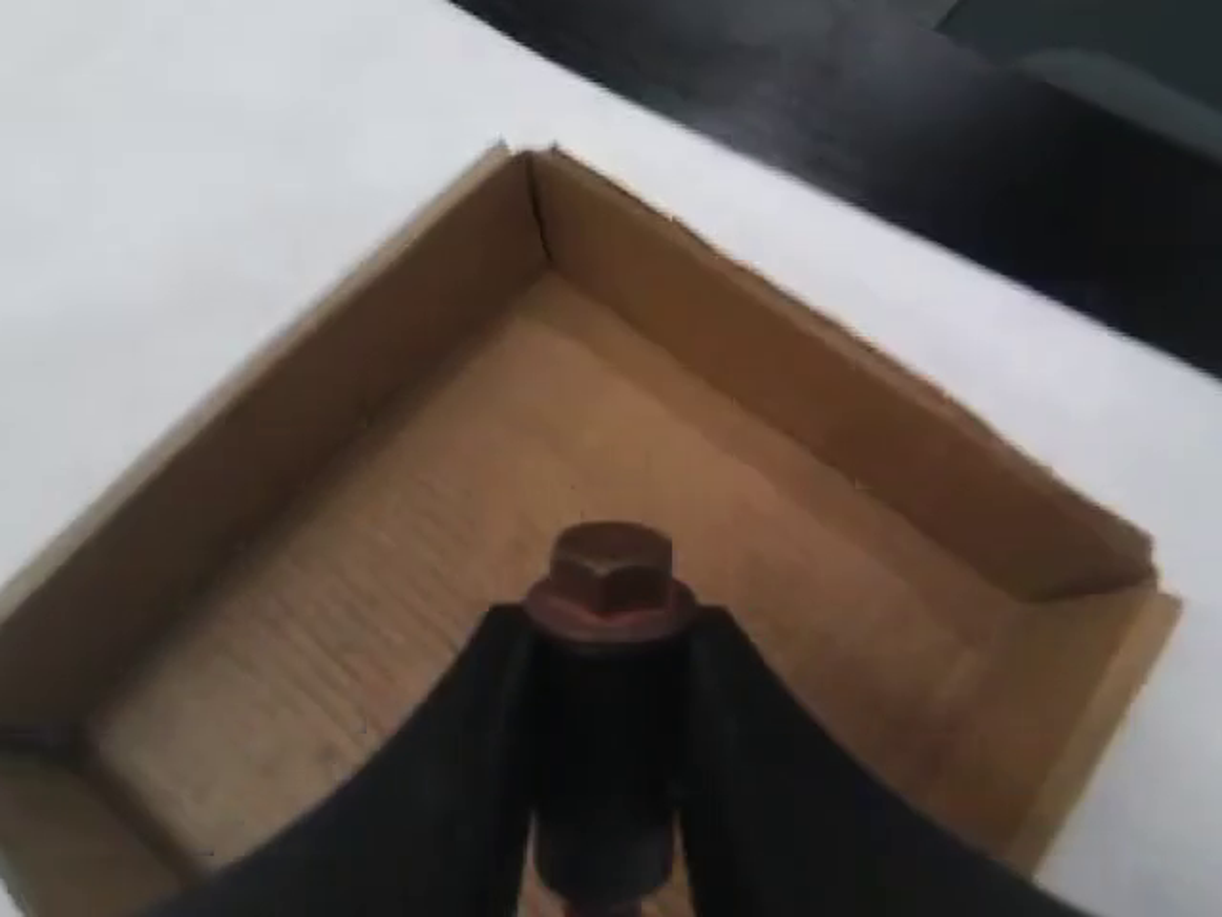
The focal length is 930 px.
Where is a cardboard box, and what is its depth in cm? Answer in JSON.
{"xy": [545, 358], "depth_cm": 22.2}
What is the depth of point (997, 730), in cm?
16.5
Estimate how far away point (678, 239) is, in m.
0.19
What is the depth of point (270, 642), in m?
0.20
